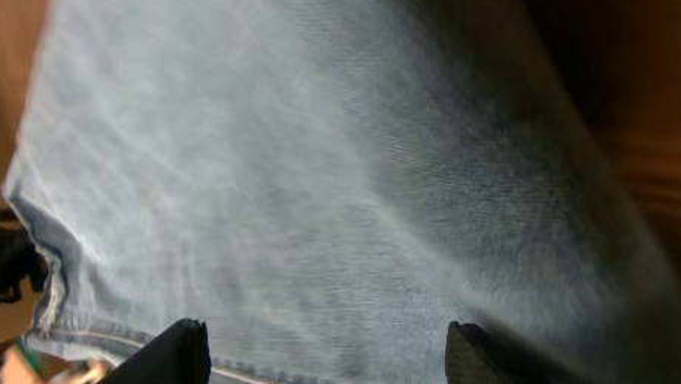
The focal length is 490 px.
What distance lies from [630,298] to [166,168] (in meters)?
0.17

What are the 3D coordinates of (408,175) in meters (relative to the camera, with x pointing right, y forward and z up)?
(0.015, 0.106, 0.004)

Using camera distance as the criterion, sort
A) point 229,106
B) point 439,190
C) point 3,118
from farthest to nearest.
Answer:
point 3,118, point 229,106, point 439,190

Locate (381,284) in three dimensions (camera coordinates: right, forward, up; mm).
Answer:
(11, 127, -24)

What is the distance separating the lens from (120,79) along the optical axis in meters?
0.21

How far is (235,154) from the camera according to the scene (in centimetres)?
15.9

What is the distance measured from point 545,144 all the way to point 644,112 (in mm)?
15

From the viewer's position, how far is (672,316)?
0.08 metres

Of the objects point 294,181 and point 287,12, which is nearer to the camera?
point 287,12

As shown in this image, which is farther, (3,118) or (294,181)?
(3,118)

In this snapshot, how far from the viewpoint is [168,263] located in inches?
9.01

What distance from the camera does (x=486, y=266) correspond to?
0.10 metres

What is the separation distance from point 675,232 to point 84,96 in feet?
0.87

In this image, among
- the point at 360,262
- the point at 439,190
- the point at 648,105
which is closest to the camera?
the point at 648,105

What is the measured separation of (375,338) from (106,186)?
195 millimetres

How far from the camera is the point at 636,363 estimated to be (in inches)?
3.37

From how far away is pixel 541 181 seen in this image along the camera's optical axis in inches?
3.40

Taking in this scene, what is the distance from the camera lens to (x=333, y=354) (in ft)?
0.49

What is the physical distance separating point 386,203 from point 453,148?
0.081 ft

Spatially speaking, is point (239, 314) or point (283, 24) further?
point (239, 314)

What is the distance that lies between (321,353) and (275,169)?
6.0cm

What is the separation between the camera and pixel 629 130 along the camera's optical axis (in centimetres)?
7.6

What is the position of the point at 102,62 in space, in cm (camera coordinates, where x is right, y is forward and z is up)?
(-11.5, 22.6, 6.3)
